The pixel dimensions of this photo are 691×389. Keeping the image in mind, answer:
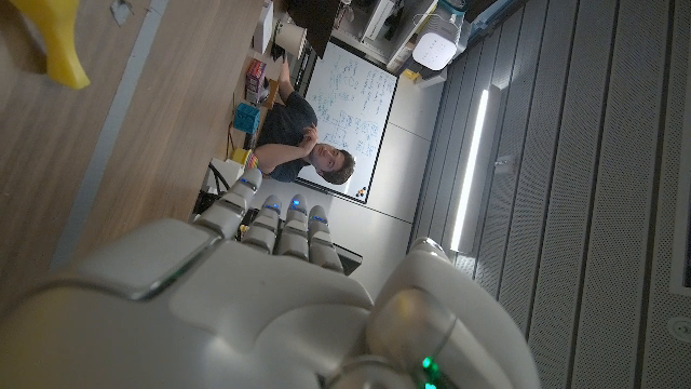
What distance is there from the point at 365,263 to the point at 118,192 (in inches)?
88.64

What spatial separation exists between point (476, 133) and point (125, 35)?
82.98 inches

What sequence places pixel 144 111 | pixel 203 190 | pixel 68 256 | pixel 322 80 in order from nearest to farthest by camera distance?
pixel 68 256, pixel 144 111, pixel 203 190, pixel 322 80

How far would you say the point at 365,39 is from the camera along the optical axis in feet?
7.509

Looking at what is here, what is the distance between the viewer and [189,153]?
0.351m

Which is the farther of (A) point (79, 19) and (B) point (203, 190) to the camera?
(B) point (203, 190)

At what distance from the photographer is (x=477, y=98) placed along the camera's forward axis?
2.145 meters

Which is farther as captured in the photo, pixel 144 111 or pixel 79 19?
pixel 144 111

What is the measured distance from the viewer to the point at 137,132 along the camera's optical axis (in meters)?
0.225

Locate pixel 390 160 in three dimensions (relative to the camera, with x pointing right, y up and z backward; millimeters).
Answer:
(509, 379, -2458)

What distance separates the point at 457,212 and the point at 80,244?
1991mm

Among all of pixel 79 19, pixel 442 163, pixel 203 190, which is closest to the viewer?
pixel 79 19

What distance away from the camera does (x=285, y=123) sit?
1.332 m

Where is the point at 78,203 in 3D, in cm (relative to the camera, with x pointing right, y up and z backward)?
(-19.9, -0.2, -18.2)

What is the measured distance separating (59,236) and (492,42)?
290.0 cm

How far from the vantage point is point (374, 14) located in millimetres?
2032

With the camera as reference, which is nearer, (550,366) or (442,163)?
(550,366)

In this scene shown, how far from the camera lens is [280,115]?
1.333m

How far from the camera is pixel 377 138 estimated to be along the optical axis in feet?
7.337

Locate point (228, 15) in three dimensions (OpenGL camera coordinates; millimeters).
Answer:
(-163, 247, -346)

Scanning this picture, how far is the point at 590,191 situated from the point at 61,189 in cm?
174.9

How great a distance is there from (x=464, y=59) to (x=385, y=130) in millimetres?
1090

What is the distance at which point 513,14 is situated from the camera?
6.696 feet
